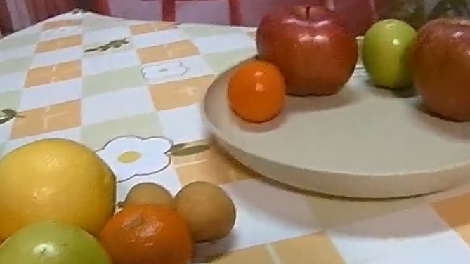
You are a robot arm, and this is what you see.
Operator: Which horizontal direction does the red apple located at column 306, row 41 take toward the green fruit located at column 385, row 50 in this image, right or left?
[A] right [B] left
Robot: [A] right
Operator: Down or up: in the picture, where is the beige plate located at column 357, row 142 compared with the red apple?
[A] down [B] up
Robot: [A] down
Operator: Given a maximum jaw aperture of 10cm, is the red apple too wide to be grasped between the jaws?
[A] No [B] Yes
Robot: [A] No
